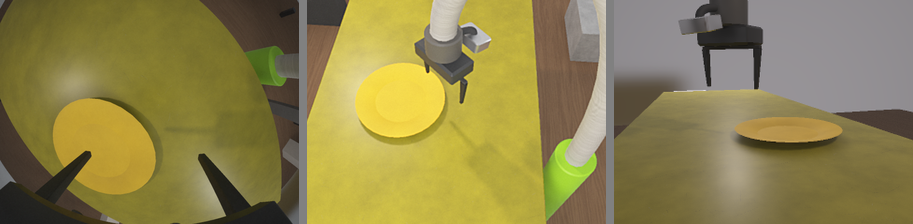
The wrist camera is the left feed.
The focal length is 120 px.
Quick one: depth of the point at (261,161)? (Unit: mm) Approx. 225 mm.
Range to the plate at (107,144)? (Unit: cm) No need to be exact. Approx. 21 cm.
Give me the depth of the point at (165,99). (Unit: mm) Approx. 192 mm.
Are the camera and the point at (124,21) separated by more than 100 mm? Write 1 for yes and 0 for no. 1
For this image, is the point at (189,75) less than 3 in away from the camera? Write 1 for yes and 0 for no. 0
